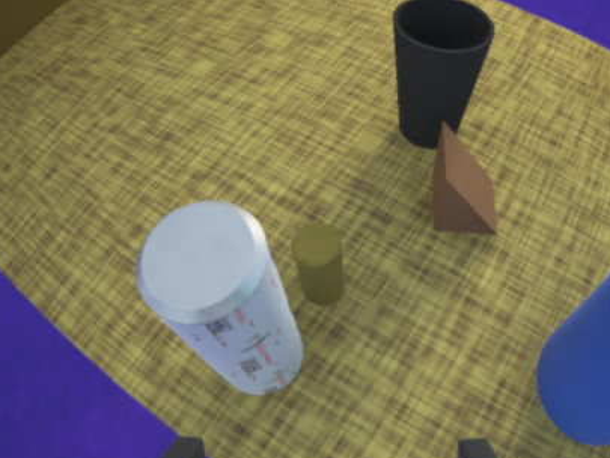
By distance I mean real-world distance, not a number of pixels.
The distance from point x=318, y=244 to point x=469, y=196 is 106 millimetres.
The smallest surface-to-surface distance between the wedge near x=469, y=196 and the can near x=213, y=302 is 115 millimetres.
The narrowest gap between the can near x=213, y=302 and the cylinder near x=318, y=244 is 19 millimetres.
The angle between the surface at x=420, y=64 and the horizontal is 84°.
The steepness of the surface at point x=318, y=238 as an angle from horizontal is 0°.
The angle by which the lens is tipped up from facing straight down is 31°.
